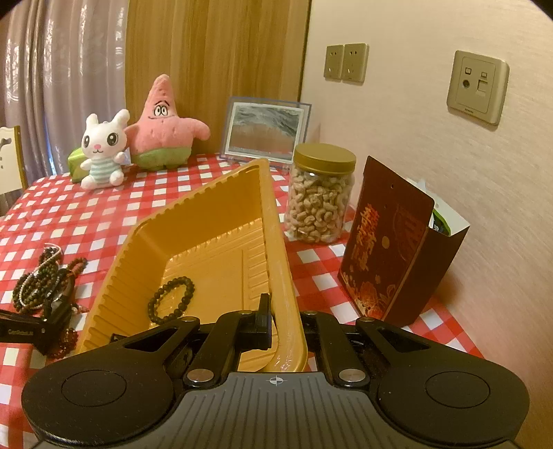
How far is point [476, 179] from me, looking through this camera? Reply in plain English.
The estimated depth of point [476, 179] from the camera is 233 mm.
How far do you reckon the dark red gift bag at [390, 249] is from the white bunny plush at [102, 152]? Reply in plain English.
The Euclidean distance from the dark red gift bag at [390, 249] to the white bunny plush at [102, 152] measures 573 mm.
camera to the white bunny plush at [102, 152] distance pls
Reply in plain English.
The white bunny plush at [102, 152] appears at a camera distance of 449 mm.
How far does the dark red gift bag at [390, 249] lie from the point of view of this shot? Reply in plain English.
From where the picture was taken, the dark red gift bag at [390, 249] is about 219 mm away.
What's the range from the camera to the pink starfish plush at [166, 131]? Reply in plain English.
The scene depth at the pink starfish plush at [166, 131] is 516 mm.
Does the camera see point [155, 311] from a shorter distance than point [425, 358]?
No.
